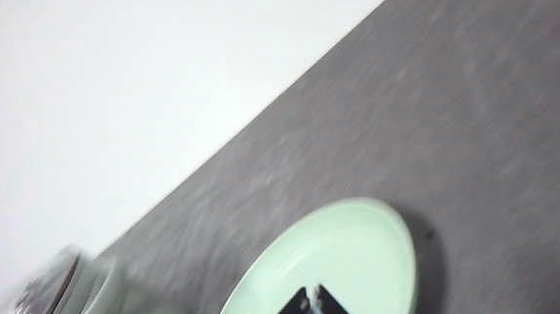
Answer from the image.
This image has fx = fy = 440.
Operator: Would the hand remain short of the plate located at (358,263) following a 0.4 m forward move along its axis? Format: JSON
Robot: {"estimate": false}
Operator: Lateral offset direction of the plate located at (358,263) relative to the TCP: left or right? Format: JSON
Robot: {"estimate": "right"}
